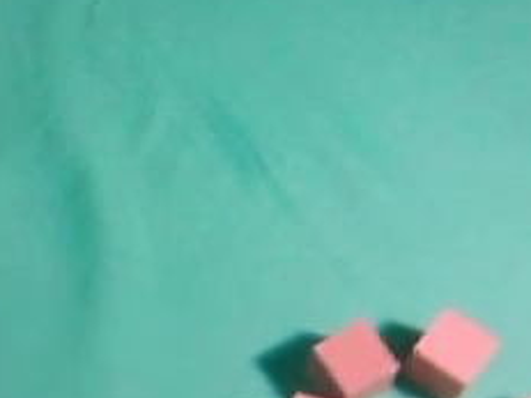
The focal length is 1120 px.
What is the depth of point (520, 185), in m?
0.627
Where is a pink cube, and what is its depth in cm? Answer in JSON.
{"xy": [458, 348], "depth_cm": 54.0}
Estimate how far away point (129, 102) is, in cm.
65.6
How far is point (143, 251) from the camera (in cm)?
60.0
